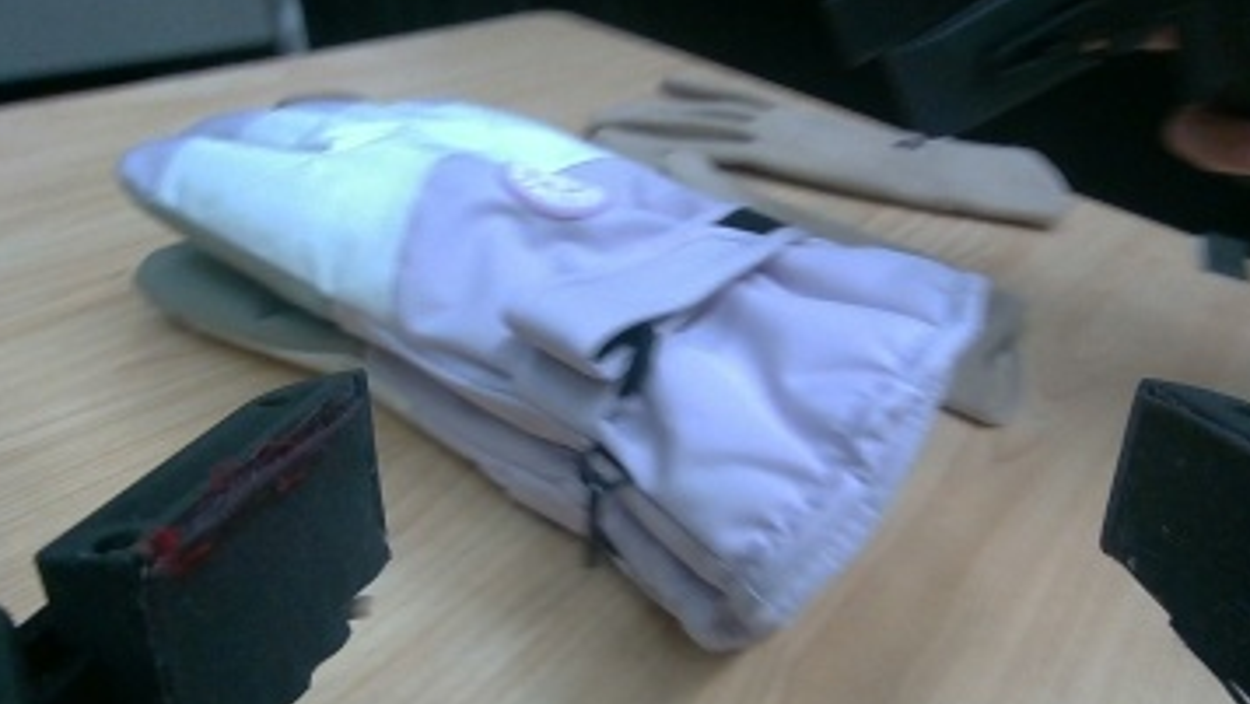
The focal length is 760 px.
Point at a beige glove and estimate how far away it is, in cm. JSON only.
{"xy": [849, 155], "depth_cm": 39.6}
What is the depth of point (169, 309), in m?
0.249
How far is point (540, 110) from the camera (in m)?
0.444
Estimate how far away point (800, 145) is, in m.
0.395
